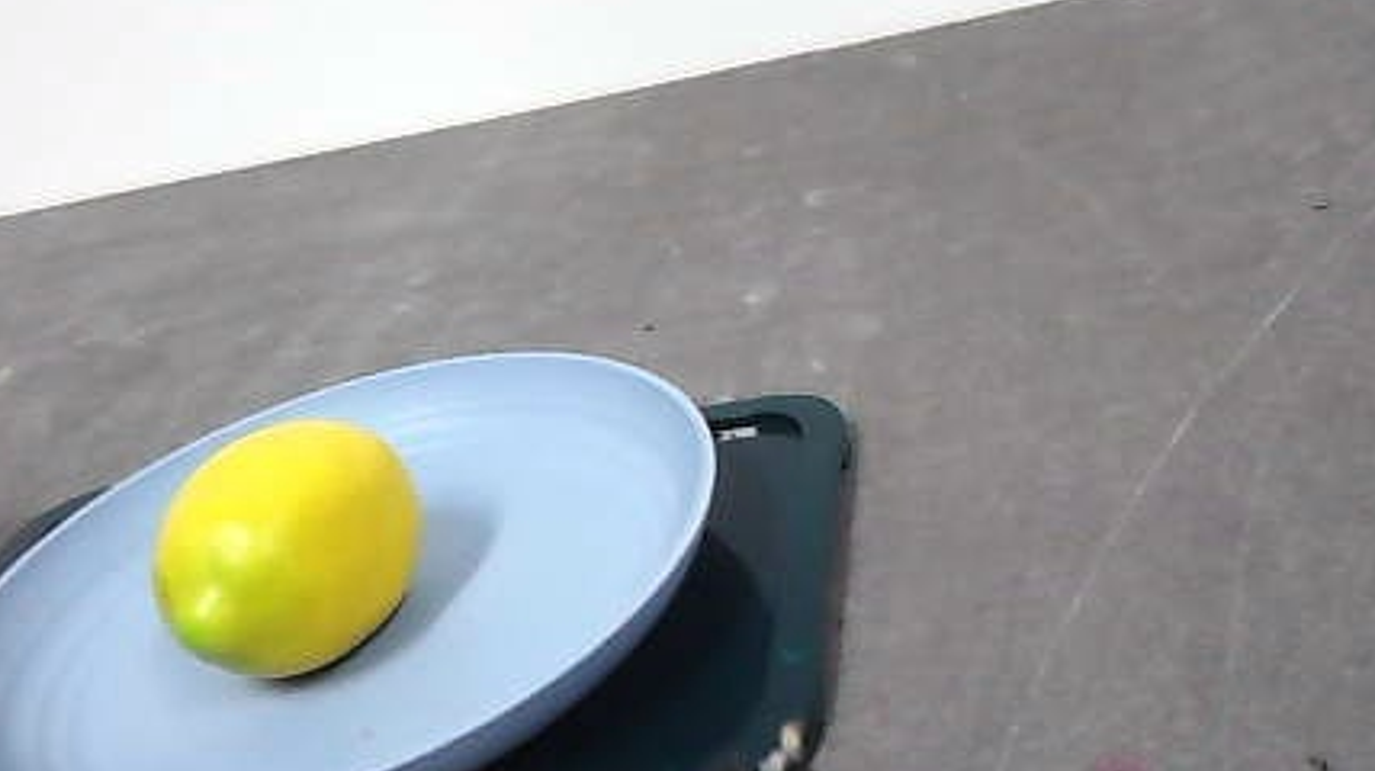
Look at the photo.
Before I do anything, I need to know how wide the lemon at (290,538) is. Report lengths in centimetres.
Best guess: 6.9cm.
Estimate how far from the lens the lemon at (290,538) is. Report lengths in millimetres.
The depth is 331mm.
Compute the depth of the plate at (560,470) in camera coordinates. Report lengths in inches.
Maybe 16.0in.
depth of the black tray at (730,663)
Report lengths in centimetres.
33.1cm or so.
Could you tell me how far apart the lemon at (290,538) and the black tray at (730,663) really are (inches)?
My estimate is 4.1in.
